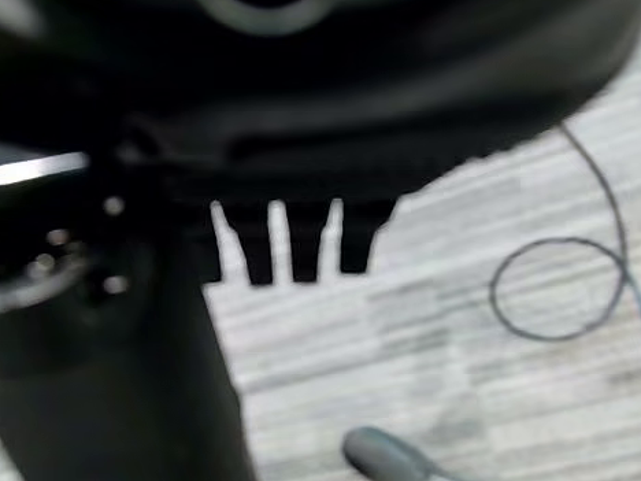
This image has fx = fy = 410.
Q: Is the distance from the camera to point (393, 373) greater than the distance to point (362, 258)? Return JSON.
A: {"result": true}
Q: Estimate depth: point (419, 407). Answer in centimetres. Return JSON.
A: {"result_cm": 58.0}
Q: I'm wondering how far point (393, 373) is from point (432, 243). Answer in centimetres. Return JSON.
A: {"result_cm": 20.7}
